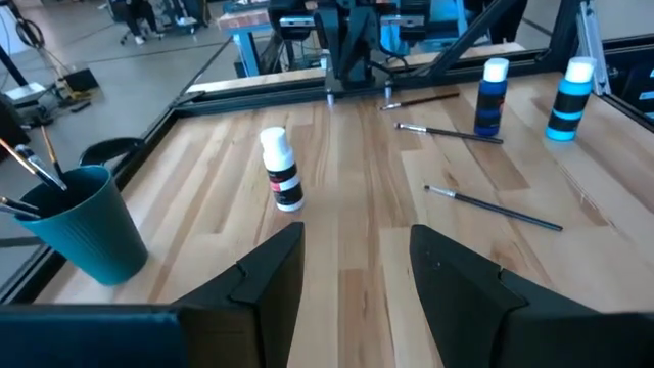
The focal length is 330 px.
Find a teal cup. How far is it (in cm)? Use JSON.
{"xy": [89, 231], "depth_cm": 29.6}
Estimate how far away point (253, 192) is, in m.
0.437
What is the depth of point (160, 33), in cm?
511.0
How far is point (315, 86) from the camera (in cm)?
66.8
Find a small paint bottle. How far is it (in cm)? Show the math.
Location: (494, 83)
Opposite edges: (485, 135), (497, 58)
Size in the image = sqrt((497 - 485)**2 + (135 - 58)**2) = 78 px
Actual size ~ 10.1 cm
Depth = focal length * actual size / size in the image = 330 * 10.1 / 78 = 42.7 cm
